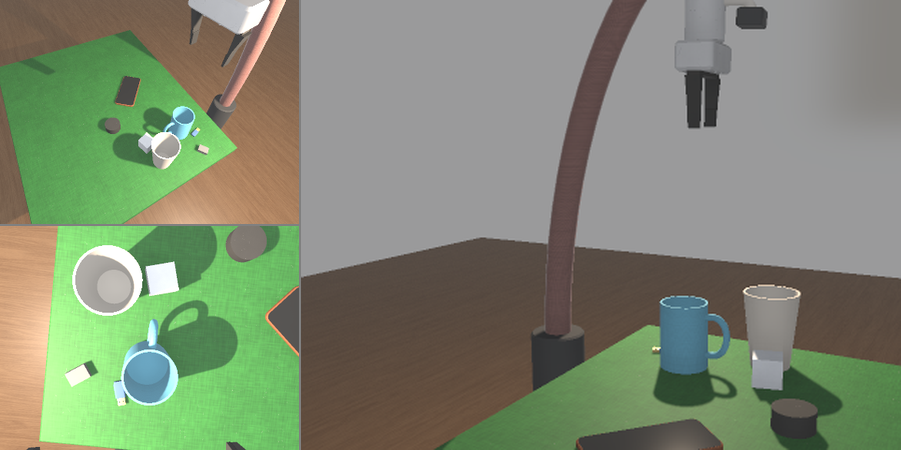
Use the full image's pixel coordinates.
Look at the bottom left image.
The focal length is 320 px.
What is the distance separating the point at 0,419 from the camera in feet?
4.349

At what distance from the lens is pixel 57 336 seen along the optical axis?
48.4 cm

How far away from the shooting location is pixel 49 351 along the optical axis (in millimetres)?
485

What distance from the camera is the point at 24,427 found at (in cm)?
133.3

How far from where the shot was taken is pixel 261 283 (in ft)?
1.604

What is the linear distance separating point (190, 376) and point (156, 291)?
0.148m

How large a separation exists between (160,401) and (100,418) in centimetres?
14.2

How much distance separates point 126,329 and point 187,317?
0.097 meters

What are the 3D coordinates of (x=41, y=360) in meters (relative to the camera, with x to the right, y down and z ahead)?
(-0.451, 0.091, 1.309)

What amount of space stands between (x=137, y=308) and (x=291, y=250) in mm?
252

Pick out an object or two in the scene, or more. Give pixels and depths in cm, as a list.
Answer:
- cup [107, 281]: 47.4 cm
- cap [246, 242]: 45.6 cm
- mug [149, 371]: 49.1 cm
- block [161, 278]: 44.2 cm
- plug [119, 392]: 48.8 cm

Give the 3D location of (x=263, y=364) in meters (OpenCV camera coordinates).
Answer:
(0.179, 0.042, 0.501)

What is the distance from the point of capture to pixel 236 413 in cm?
50.7

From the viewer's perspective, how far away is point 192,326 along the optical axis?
491 mm

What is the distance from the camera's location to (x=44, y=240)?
4.141 ft
